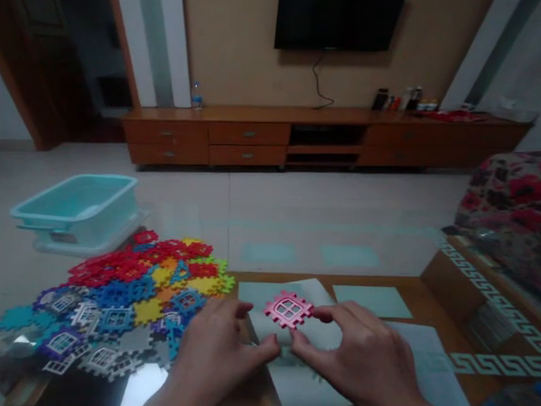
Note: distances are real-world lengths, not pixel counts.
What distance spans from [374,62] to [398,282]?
183.6cm

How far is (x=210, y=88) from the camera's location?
1.89 m

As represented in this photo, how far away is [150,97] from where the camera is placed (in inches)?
75.79

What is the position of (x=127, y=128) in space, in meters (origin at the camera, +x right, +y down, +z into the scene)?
(-0.913, -0.627, 1.750)

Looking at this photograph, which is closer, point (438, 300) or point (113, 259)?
point (113, 259)

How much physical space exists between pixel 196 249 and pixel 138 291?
0.555ft

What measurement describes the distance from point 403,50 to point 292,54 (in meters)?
0.70

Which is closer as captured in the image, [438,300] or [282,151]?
[438,300]

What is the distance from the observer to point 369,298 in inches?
22.18

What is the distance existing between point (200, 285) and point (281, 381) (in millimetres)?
310

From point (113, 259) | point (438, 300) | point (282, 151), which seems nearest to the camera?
point (113, 259)

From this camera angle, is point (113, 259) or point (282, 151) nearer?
point (113, 259)

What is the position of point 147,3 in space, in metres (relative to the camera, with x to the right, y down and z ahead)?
(-0.673, -1.437, 1.503)

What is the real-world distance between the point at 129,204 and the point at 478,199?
1.36 meters

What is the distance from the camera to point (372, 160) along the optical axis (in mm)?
1940

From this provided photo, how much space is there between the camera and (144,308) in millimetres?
470

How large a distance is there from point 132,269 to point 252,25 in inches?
76.54

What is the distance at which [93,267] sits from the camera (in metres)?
0.53

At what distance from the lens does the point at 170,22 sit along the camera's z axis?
1603mm

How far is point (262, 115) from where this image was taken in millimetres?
1945

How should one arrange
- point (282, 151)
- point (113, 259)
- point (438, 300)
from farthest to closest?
point (282, 151) > point (438, 300) > point (113, 259)

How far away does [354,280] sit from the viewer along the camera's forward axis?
106.3 centimetres

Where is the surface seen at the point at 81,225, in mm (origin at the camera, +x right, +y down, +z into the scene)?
(-392, 61, 565)
